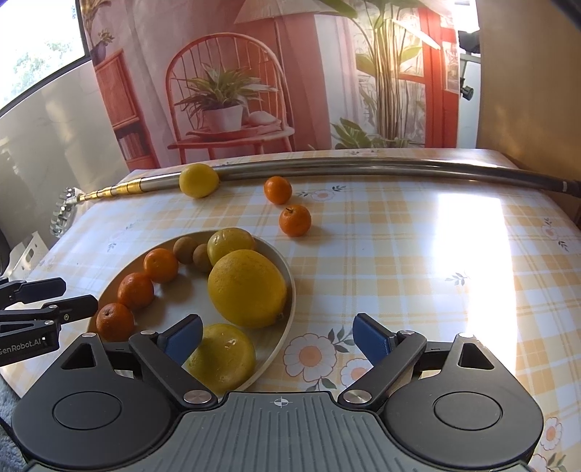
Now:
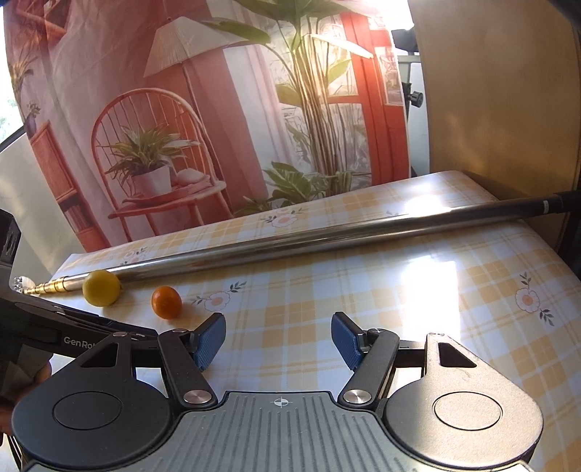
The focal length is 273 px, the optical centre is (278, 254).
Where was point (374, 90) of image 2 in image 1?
[437, 76]
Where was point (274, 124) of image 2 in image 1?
[349, 86]
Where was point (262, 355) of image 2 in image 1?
[371, 227]
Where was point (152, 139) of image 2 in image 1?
[232, 79]
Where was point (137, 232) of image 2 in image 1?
hidden
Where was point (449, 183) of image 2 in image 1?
[491, 156]
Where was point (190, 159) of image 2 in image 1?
[265, 102]
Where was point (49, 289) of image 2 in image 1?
[118, 191]
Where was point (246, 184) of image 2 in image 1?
[313, 134]
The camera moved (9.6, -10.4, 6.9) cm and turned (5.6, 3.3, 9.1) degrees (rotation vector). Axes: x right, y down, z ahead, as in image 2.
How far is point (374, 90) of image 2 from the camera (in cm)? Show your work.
In image 1: (437, 76)
Lens distortion: too large to triangulate
Depth ≈ 51.5 cm
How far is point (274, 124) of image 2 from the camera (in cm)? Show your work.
In image 1: (349, 86)
Lens distortion: too large to triangulate
Depth ≈ 60.8 cm
